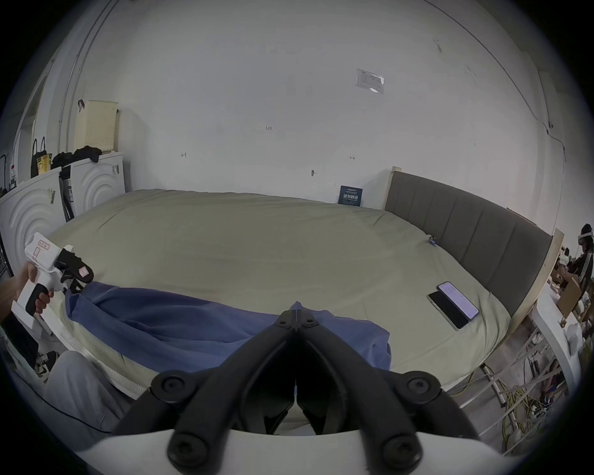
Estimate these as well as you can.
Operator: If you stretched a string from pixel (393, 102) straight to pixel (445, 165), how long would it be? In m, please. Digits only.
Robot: 0.749
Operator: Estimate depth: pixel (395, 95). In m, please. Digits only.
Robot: 0.944
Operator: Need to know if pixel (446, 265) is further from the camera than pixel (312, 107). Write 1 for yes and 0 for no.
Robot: 0
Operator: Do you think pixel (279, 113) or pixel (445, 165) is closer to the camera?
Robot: pixel (279, 113)
